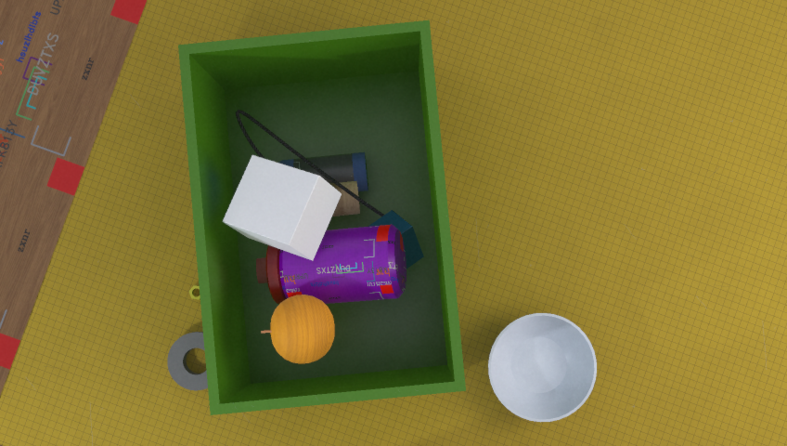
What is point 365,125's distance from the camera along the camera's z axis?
4.435 ft

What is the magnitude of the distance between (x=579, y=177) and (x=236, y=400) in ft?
1.645

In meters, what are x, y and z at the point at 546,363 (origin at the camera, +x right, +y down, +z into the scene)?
(0.184, 0.169, 1.333)

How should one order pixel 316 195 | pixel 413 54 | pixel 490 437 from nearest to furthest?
pixel 316 195
pixel 413 54
pixel 490 437

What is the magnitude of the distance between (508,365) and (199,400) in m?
0.375

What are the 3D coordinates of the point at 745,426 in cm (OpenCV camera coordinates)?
(42.3, 24.5, 133.0)

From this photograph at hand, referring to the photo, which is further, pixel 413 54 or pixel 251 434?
pixel 251 434

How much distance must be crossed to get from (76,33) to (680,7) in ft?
4.131

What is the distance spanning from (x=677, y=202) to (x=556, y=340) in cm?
22.3

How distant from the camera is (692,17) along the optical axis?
4.447 feet

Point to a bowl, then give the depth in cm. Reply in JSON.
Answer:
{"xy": [542, 367], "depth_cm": 133.3}

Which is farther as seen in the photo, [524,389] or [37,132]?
[37,132]

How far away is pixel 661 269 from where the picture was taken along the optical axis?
4.398ft

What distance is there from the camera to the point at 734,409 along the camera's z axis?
52.39 inches

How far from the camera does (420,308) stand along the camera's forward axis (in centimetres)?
133.9

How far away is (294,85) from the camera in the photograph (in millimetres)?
1356

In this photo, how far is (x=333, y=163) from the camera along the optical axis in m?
1.306

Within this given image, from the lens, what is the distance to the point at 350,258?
45.33 inches
